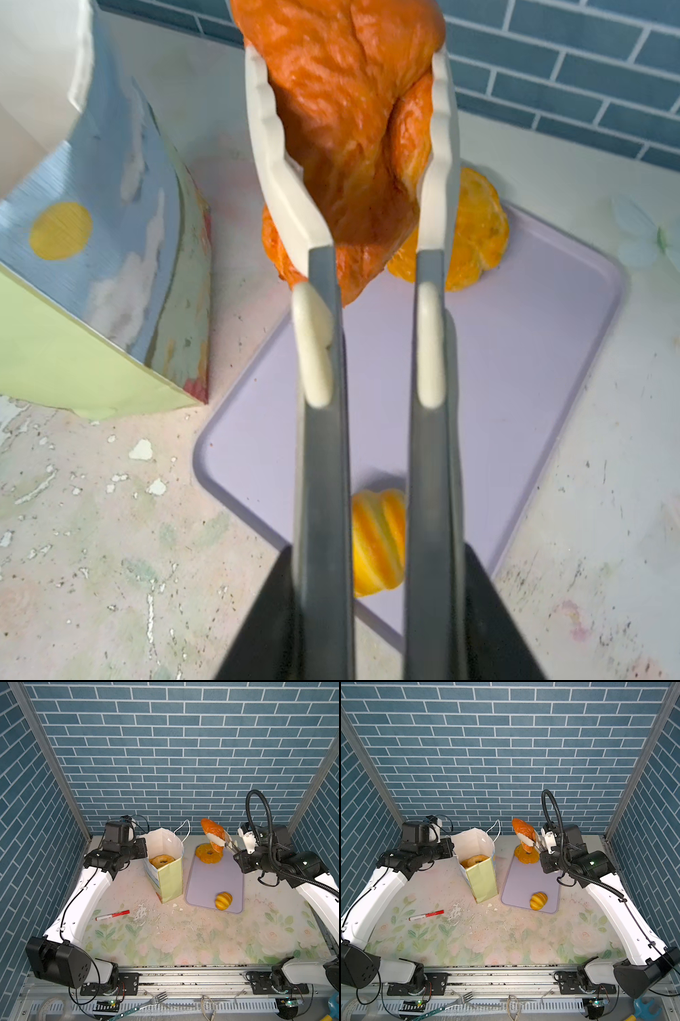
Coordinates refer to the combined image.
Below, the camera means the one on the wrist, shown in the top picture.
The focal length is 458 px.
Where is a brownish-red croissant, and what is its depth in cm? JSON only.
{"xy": [343, 55], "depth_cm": 13.0}
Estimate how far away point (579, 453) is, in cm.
41.1
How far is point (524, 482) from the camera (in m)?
0.400
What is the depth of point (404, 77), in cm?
13.7
